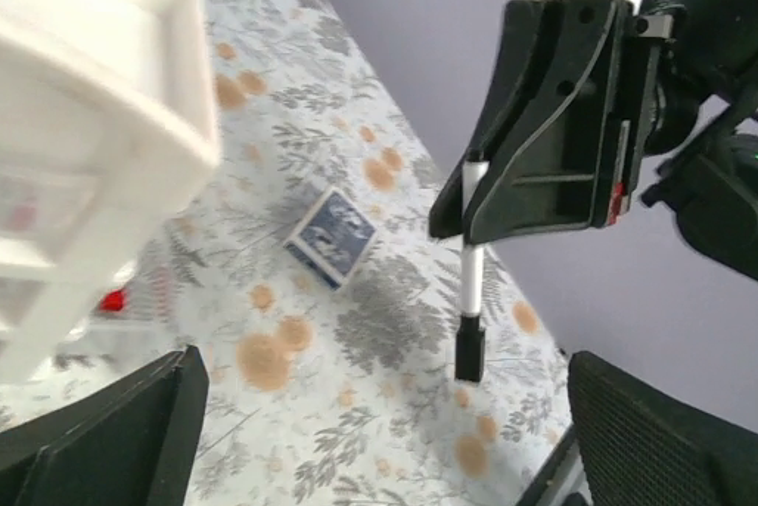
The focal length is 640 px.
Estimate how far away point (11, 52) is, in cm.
16.5
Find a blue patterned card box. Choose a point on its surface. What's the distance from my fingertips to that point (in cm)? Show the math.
Where the fingertips would meet: at (382, 358), depth ≈ 14.9 cm
Blue patterned card box: at (335, 233), depth ≈ 57.0 cm
Forward = object depth - fingertip depth = 57.0 - 14.9 = 42.1 cm
Right of the fingertips ≈ -4.9 cm
Down from the fingertips ≈ -5.9 cm
Total distance = sqrt(forward^2 + right^2 + down^2) = sqrt(42.1^2 + (-4.9)^2 + (-5.9)^2) = 42.8 cm
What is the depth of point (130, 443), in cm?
10.6
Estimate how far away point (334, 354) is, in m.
0.531
